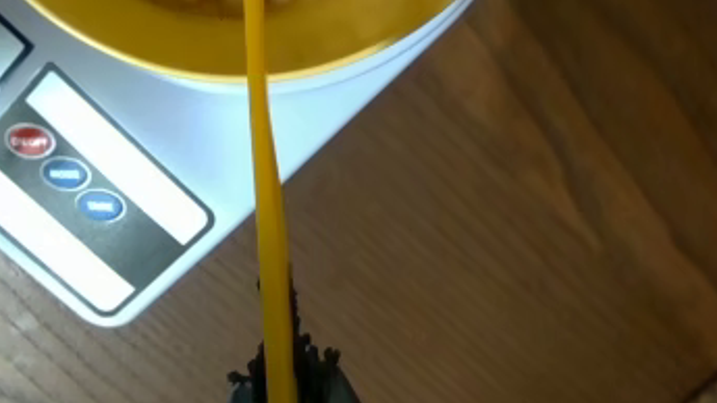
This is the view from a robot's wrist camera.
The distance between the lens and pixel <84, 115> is 7 in.
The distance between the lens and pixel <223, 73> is 5 in.
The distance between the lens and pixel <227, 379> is 10 in.
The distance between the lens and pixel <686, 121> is 9 in.
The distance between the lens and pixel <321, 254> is 9 in.
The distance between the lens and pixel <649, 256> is 10 in.
